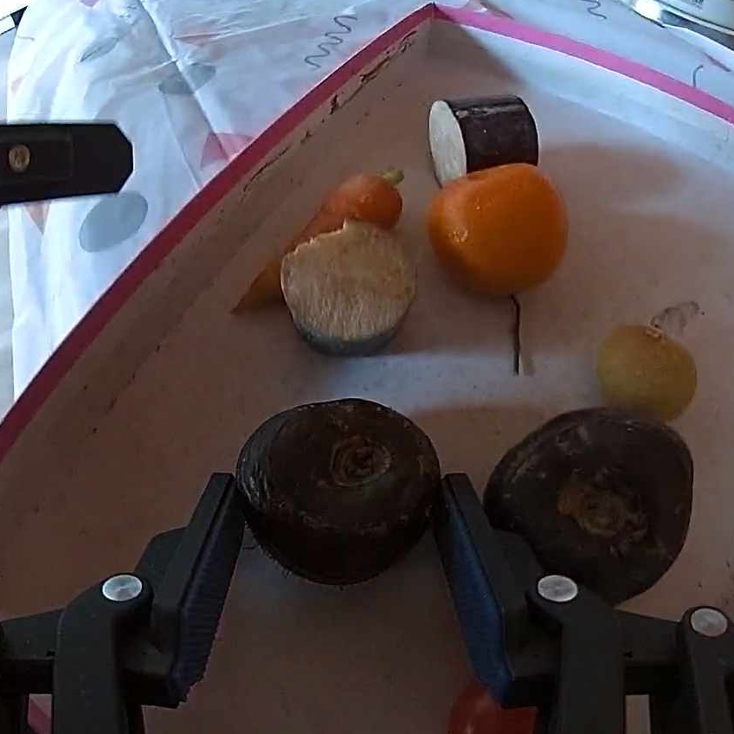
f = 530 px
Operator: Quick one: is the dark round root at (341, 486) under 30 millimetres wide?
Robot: no
